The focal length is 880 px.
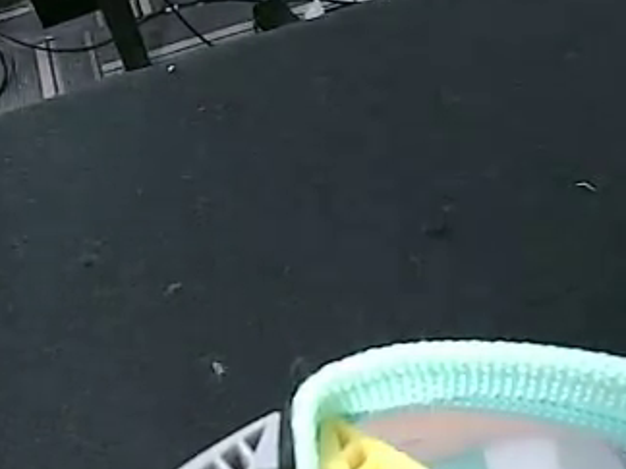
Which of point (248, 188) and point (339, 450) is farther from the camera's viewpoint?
point (248, 188)

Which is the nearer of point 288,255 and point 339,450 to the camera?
point 339,450

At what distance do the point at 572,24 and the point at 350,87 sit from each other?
0.074m

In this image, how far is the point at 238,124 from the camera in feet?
0.941

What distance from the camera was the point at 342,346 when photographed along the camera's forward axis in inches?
10.12

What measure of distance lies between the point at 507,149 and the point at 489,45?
0.122 ft

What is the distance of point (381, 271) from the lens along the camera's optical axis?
0.264 m

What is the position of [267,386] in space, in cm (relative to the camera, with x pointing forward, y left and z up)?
(25.6, 1.3, -4.5)

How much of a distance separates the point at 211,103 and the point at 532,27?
10.6 centimetres

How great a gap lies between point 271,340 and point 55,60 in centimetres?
131.3

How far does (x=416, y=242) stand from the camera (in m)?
0.265

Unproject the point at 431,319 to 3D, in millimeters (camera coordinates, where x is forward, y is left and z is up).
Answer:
(257, -35, -25)

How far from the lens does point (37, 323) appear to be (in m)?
0.270

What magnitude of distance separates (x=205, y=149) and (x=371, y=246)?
0.063 meters

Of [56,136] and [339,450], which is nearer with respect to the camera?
[339,450]

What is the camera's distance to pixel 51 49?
1481 millimetres

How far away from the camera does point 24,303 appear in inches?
10.75

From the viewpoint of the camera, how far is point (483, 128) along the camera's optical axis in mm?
276

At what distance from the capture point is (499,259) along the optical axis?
0.260 m

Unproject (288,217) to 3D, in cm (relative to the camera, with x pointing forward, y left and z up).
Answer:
(27.4, 0.7, 0.5)

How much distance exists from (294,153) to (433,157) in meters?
0.044
